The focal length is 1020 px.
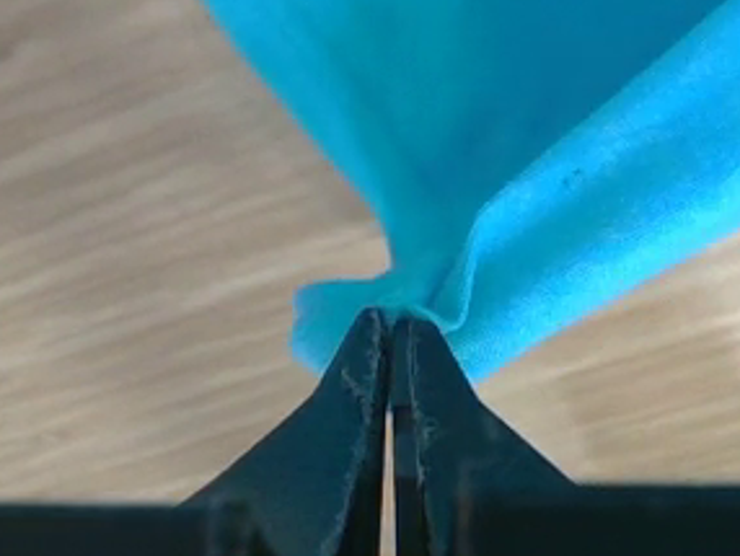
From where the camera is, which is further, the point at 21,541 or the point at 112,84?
the point at 112,84

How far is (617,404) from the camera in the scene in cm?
29.1

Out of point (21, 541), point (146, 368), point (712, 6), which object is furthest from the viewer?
point (146, 368)

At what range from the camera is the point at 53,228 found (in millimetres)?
250

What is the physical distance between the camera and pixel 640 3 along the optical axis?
0.207 meters

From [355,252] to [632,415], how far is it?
0.100 metres

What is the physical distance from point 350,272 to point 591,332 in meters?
0.068

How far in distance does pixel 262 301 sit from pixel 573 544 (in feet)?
0.767

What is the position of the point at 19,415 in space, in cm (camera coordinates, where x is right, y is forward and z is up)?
(-9.8, 29.2, -3.8)

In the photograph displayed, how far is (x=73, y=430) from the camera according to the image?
29.6cm

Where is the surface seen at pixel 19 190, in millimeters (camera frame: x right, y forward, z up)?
(-82, 243, 21)

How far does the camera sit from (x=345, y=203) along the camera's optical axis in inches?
9.65

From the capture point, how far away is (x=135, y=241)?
252 mm

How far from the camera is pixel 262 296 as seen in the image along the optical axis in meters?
0.264

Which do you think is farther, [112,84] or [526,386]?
[526,386]

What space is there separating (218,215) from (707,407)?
15.1 cm

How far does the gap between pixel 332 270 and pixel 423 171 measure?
0.039m

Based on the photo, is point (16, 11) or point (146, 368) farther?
point (146, 368)

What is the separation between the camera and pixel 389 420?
10.5 cm

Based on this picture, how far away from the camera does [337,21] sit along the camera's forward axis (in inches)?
8.36

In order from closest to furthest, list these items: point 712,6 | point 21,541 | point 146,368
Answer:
point 21,541 → point 712,6 → point 146,368

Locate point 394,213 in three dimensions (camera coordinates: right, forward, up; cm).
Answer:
(0.6, 24.3, 1.6)

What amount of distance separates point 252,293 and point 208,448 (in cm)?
6.2
